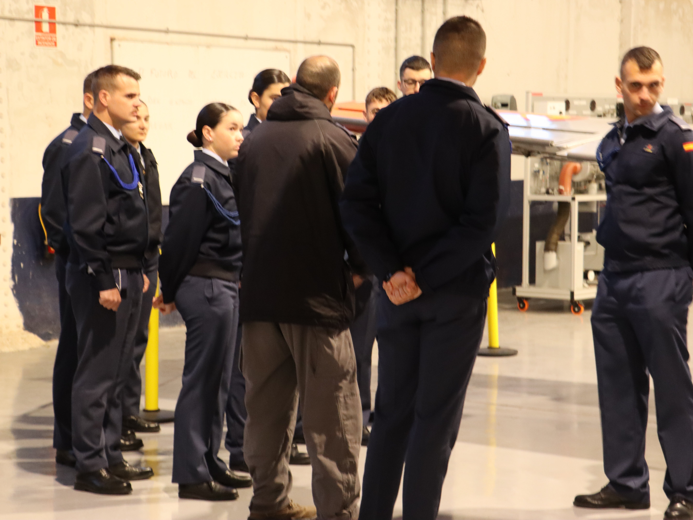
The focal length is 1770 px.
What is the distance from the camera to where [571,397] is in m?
11.9

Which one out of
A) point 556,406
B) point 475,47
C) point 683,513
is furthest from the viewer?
point 556,406

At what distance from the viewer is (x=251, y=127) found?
31.4 ft

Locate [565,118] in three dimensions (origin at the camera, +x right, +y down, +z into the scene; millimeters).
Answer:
(1715, -1104, 13827)

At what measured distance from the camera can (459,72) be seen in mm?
5833

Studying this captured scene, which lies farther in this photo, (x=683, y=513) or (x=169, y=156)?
(x=169, y=156)

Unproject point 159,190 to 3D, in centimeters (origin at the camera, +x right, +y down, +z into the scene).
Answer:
(-101, -37, 952)

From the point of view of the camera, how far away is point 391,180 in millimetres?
5847

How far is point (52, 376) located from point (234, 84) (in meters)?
5.54

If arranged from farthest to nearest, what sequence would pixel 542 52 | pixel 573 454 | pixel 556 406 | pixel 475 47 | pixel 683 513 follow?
pixel 542 52
pixel 556 406
pixel 573 454
pixel 683 513
pixel 475 47

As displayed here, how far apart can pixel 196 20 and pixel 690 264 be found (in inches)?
384

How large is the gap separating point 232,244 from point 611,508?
2.05 metres

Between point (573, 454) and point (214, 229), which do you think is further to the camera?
point (573, 454)

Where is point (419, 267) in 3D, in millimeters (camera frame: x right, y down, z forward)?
(241, 24, 5831)

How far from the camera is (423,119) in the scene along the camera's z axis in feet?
18.8

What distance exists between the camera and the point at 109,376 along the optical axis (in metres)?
8.14

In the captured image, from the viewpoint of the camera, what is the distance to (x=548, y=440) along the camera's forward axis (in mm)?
9829

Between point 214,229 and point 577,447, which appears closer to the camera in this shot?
point 214,229

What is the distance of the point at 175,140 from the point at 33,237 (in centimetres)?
212

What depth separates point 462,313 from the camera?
5780 mm

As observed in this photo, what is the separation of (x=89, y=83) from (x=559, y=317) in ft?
30.3

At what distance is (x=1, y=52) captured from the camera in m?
14.2

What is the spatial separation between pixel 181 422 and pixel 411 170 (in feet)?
7.84
